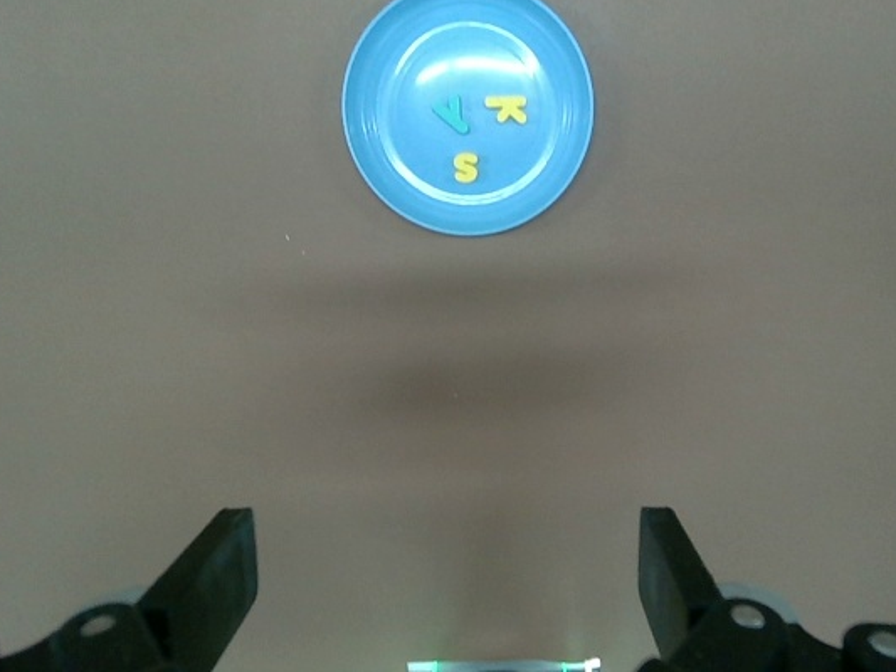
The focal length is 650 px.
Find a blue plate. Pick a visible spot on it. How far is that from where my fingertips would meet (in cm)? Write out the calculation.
Where the fingertips would meet: pixel (450, 522), depth ≈ 16.4 cm
Blue plate: pixel (469, 93), depth ≈ 52.4 cm
Ahead = object depth - fingertip depth = 52.4 - 16.4 = 36.0 cm
Right of the fingertips ≈ -0.7 cm
Down from the fingertips ≈ -20.9 cm
Straight-line distance = sqrt(ahead^2 + right^2 + down^2) = sqrt(36.0^2 + (-0.7)^2 + (-20.9)^2) = 41.6 cm
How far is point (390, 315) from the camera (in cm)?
57.1
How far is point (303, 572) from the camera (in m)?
0.63
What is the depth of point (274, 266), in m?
0.56
